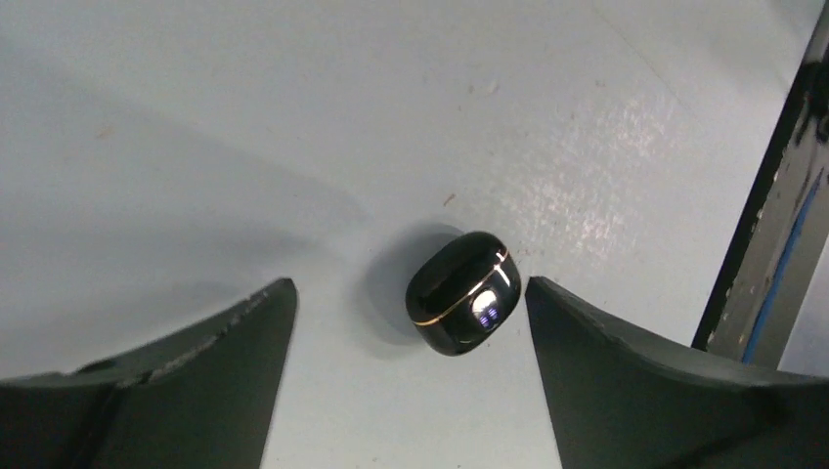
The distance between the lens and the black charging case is 17.1 cm.
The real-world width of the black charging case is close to 5.2 cm.
